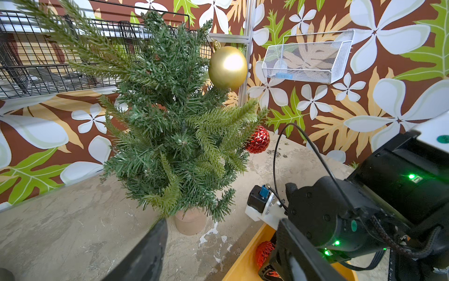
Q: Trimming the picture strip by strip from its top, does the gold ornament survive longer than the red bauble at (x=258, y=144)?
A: no
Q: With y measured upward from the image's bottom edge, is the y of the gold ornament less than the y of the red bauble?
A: no
